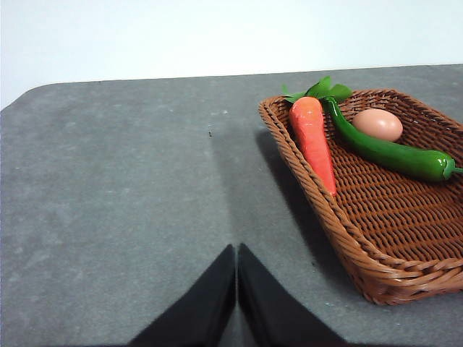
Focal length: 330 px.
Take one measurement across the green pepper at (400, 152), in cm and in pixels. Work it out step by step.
Actual size ≈ 14.6 cm
Edge pixels: (332, 119), (449, 177)
Apparent size = √((449 - 332)² + (177 - 119)²) = 131 px
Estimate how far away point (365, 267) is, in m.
0.193
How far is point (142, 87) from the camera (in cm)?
66.6
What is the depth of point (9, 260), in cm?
28.4
